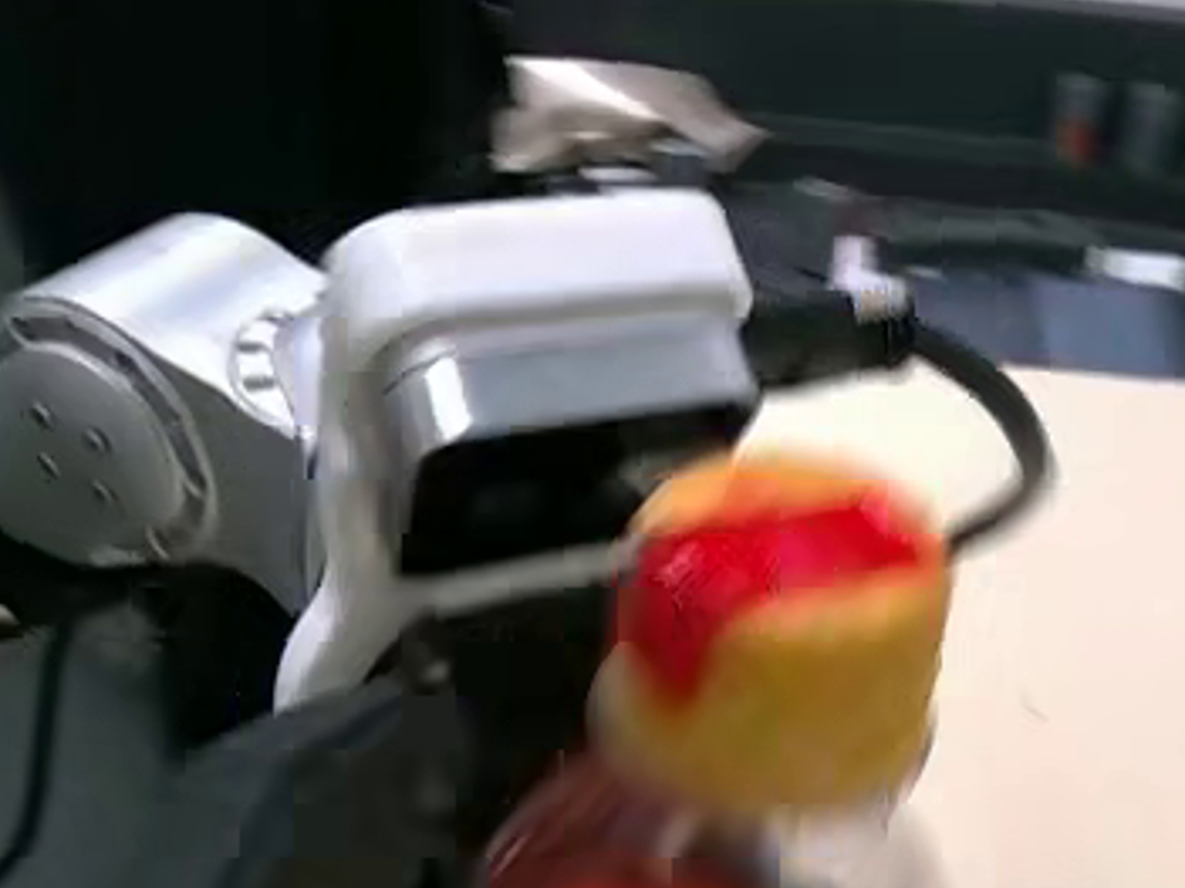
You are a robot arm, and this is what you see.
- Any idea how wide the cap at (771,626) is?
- 2.9 cm
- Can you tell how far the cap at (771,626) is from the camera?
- 11.2 cm
